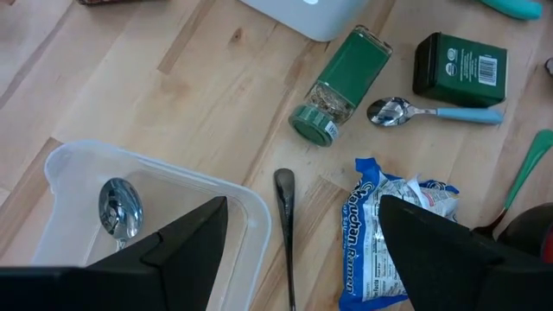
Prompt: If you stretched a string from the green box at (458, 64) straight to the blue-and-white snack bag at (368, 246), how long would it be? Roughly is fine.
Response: 200 mm

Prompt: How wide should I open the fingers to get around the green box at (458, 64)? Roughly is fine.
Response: 90 mm

